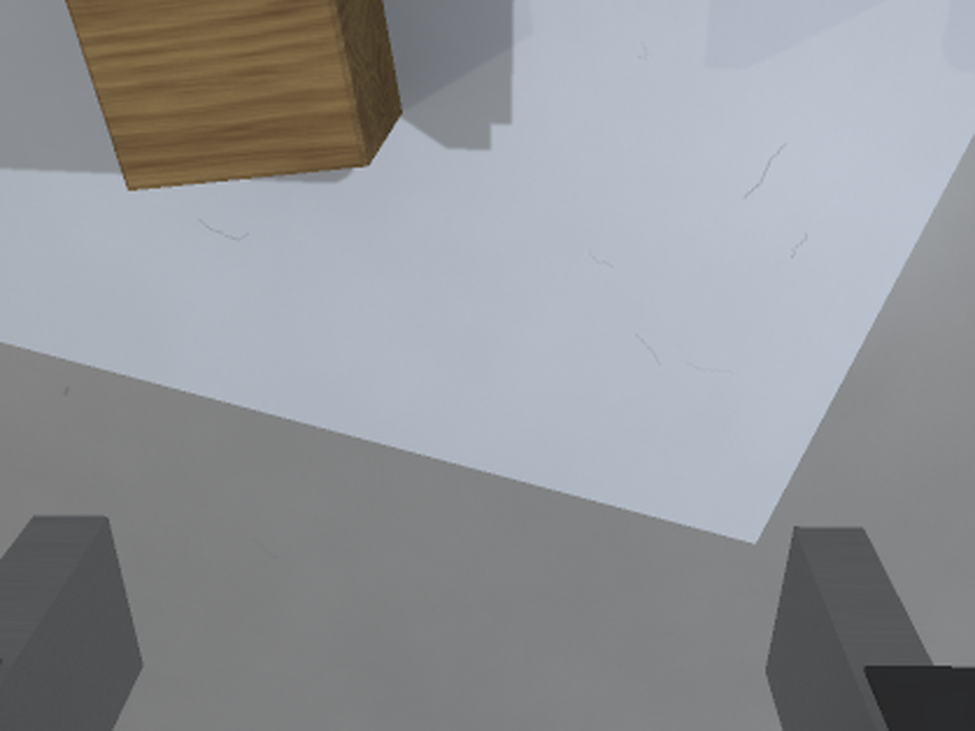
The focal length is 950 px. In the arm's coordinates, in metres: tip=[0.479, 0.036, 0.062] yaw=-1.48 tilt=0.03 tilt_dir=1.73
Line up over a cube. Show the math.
Cube: pixel (231, 33)
Spot straight below the gripper: (507, 234)
Error right in the image ≈ -0.042 m
Error up in the image ≈ 0.045 m
Image right, in the arm's axes = (cos(yaw), sin(yaw)) = (cos(-1.48), sin(-1.48)) = (0.091, -0.996)
Image up, in the arm's axes = (-sin(yaw), cos(yaw)) = (0.996, 0.091)
Move = error right × image right + error up × image up = -0.042 × (0.091, -0.996) + 0.045 × (0.996, 0.091) = (0.041, 0.046) m
Goal = tip + move = (0.479, 0.036) + (0.041, 0.046) = (0.520, 0.082) m
Distance to move = √(0.041² + 0.046²) = 0.062 m
Lined up to begin with (within 0.02 m)? 0.062 ≥ 0.02, so no
